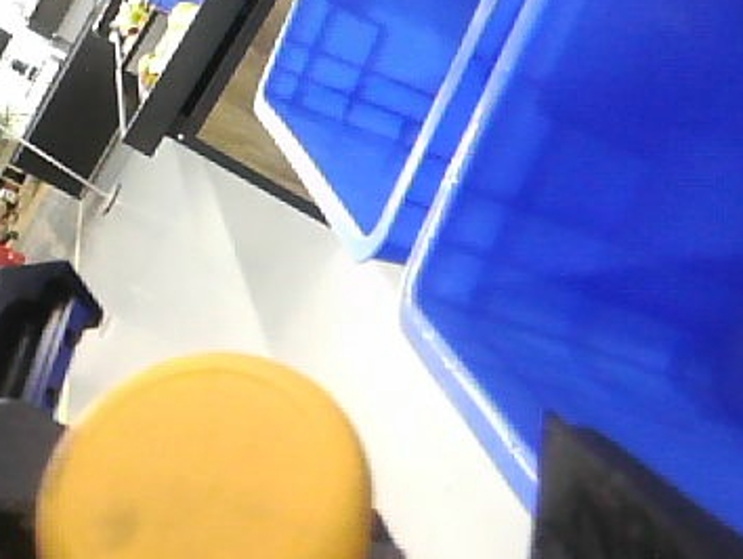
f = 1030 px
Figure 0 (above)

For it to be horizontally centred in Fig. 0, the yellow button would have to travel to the right.
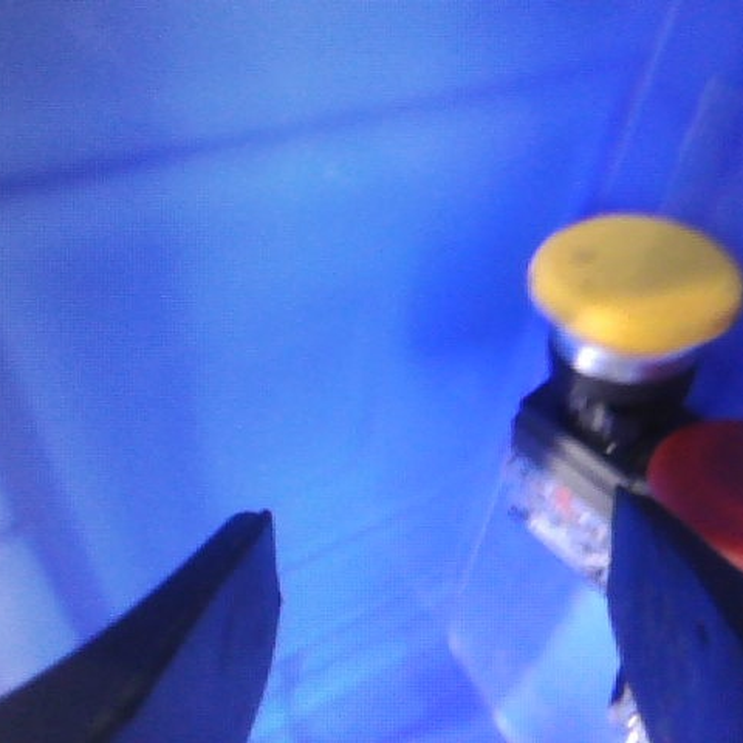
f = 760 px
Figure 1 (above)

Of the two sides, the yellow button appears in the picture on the right.
